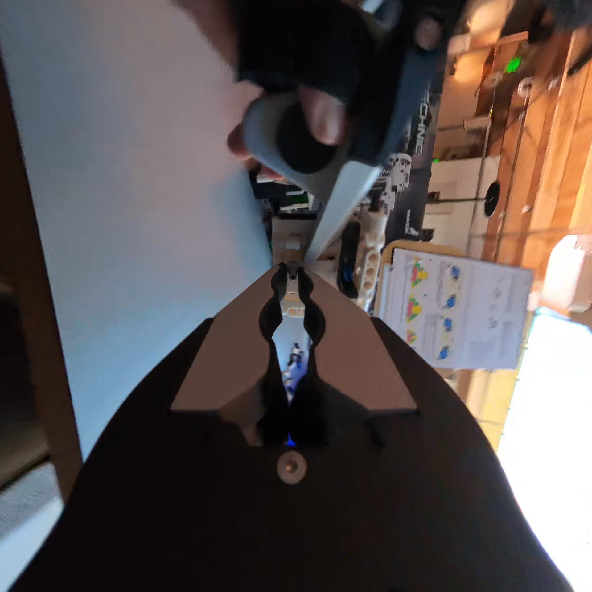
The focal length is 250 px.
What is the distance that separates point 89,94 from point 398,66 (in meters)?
0.137

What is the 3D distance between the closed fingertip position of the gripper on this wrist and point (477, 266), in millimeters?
685

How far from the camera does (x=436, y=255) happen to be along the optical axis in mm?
621

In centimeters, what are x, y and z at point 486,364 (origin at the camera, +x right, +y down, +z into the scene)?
(51.6, 18.6, 67.4)

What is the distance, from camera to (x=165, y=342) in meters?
0.169

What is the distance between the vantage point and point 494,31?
4.758m

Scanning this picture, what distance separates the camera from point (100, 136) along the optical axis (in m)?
0.122

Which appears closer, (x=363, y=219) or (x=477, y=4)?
(x=363, y=219)

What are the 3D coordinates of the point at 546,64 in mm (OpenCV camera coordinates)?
(4376, -4048, 4339)

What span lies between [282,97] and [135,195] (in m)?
0.098

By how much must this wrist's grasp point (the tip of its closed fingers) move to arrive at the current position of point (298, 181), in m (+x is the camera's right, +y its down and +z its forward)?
(0.002, -0.038, -0.037)

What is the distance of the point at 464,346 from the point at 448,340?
5.5 cm

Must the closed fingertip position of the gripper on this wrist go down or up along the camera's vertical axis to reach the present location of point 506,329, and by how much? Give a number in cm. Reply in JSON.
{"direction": "down", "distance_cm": 10.6}

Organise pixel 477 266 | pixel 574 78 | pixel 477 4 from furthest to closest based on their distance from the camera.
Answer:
pixel 477 4 > pixel 574 78 > pixel 477 266

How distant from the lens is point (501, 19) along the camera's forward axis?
465.7cm

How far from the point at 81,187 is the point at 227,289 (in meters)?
0.125

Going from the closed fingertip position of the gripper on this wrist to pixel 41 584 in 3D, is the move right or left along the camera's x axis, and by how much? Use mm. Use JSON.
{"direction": "left", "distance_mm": 39}

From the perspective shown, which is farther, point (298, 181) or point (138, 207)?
point (138, 207)

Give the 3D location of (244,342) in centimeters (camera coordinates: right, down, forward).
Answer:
(-1.8, 1.6, 8.5)

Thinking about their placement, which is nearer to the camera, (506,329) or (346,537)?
(346,537)

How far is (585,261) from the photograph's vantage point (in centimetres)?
245.0

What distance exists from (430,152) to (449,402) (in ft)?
1.927

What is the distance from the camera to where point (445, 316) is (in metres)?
0.636

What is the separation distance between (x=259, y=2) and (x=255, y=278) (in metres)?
0.215

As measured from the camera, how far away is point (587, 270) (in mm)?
2459

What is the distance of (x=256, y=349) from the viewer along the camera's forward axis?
8.2 cm

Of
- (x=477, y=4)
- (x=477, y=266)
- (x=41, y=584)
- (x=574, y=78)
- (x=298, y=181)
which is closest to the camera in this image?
(x=41, y=584)
